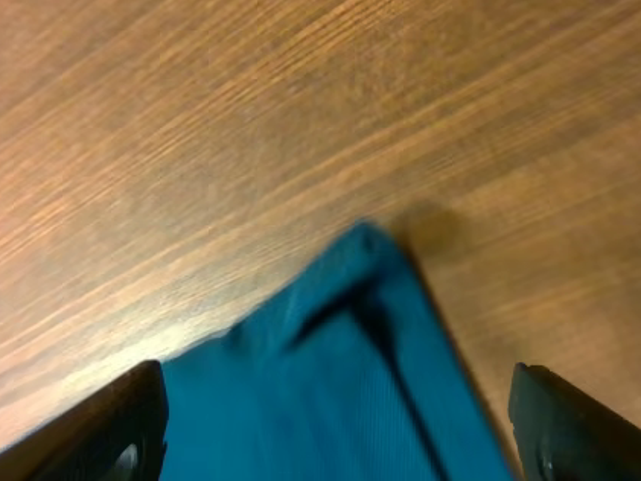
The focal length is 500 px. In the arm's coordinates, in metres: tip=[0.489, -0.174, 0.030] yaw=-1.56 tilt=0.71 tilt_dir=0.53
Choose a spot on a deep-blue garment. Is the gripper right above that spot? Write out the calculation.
Deep-blue garment: pixel (322, 394)
Where the gripper would land: (409, 360)
Offset right in the image ≈ -0.026 m
Offset up in the image ≈ -0.012 m
Image right, in the arm's axes = (cos(yaw), sin(yaw)) = (cos(-1.56), sin(-1.56)) = (0.011, -1.000)
Image up, in the arm's axes = (-sin(yaw), cos(yaw)) = (1.000, 0.011)
Move = offset right * image right + offset up * image up = -0.026 * (0.011, -1.000) + (-0.012) * (1.000, 0.011) = (-0.012, 0.026) m
Target = tip + move = (0.489, -0.174) + (-0.012, 0.026) = (0.477, -0.148) m
Length of the move = sqrt((-0.012)^2 + 0.026^2) = 0.029 m
Lined up (within 0.02 m)? 0.029 >= 0.02, so no
